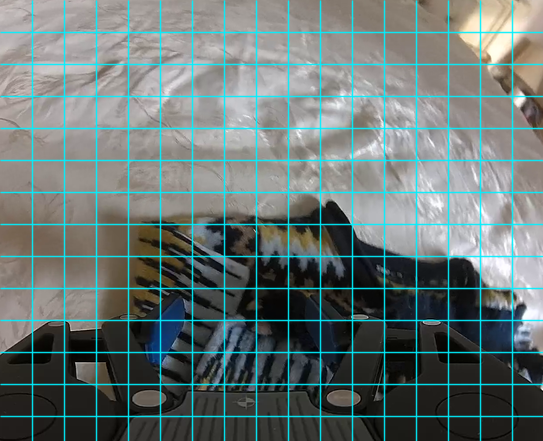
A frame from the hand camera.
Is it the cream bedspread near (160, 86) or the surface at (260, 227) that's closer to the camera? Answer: The surface at (260, 227).
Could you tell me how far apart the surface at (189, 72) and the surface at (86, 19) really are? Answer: 20.2 centimeters.
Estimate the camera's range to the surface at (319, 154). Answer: 34.9 centimeters.
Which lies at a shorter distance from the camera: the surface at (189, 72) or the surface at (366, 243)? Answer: The surface at (366, 243).
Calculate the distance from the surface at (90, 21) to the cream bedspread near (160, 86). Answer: 19.7 centimeters.
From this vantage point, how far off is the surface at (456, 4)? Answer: 115.2 centimeters.
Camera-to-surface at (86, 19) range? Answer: 35.0 centimeters.
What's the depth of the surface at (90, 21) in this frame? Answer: 34.9 centimeters.
